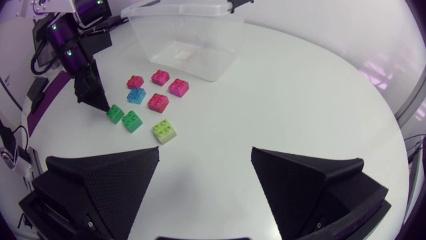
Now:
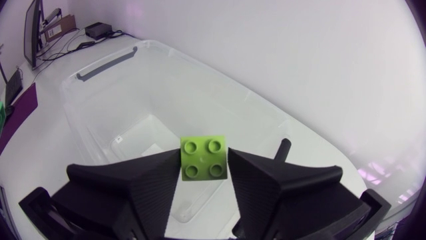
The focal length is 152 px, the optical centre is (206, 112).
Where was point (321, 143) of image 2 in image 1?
[307, 44]
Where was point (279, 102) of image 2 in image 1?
[264, 24]
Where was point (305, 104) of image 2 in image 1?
[283, 19]
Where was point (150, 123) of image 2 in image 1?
[174, 45]
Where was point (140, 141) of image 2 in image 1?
[169, 53]
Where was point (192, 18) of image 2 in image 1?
out of view
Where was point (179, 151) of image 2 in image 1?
on the gripper
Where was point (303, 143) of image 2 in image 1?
[290, 43]
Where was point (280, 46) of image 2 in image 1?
out of view
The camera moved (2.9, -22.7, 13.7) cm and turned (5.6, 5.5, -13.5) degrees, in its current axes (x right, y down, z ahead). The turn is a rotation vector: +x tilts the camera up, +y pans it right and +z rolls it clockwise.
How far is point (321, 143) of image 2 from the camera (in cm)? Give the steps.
In image 1: (307, 44)
Lens distortion: too large to triangulate
Depth ≈ 38.5 cm
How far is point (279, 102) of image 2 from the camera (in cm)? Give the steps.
In image 1: (264, 24)
Lens distortion: too large to triangulate
Depth ≈ 45.8 cm
